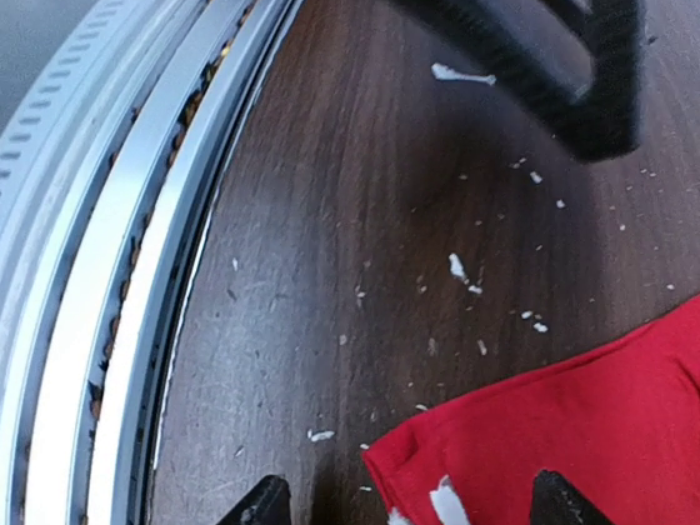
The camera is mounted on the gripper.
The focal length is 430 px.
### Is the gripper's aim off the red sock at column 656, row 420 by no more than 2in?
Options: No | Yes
No

